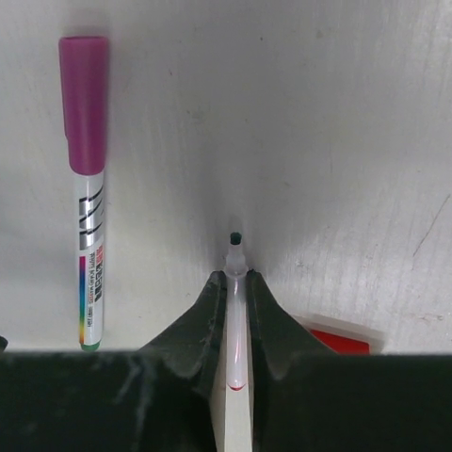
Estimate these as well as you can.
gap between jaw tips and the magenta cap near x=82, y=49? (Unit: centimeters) 8.8 cm
